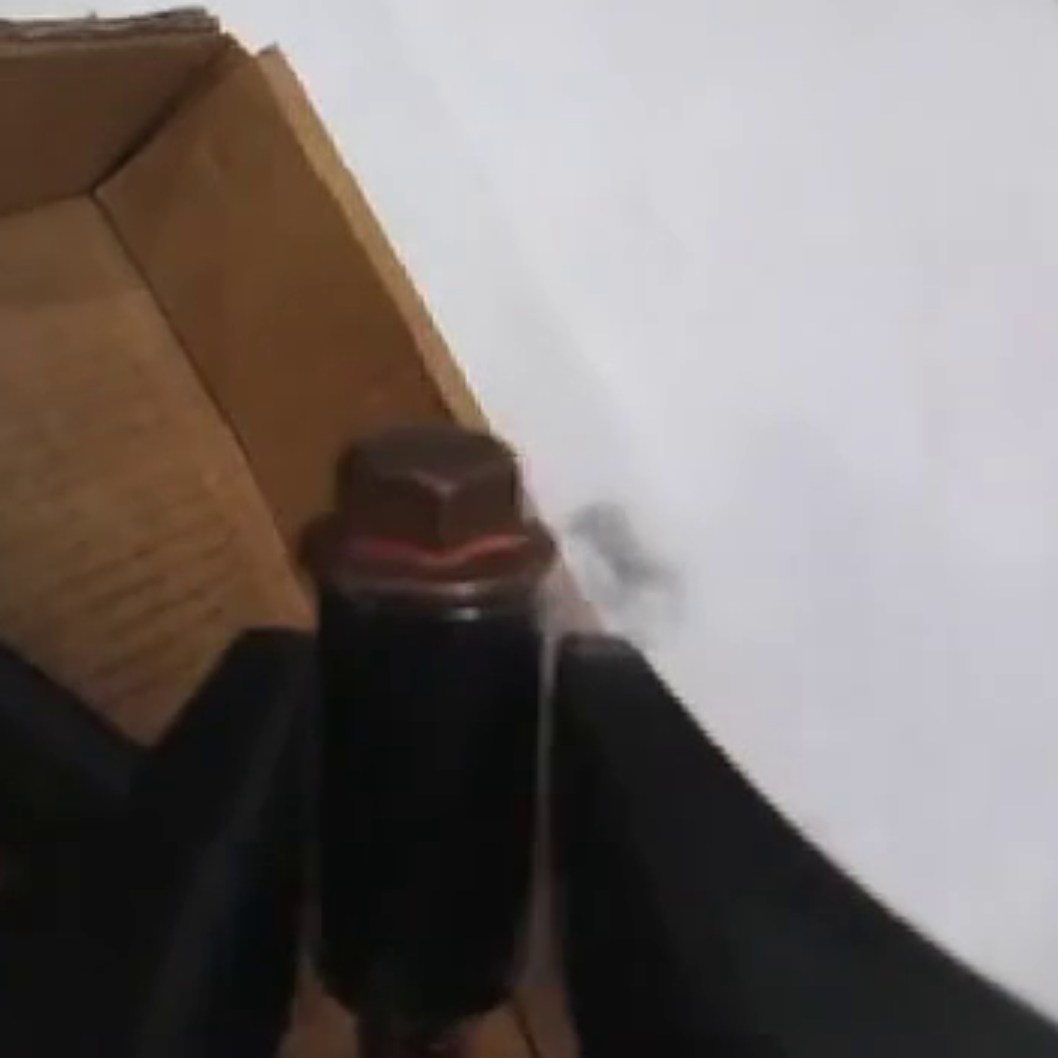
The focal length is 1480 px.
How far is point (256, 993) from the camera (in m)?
0.09
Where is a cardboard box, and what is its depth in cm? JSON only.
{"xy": [28, 311], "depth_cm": 22.3}
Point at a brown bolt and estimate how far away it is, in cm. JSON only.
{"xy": [428, 527], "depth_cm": 10.5}
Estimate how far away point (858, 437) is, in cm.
35.6
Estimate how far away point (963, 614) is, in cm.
35.1
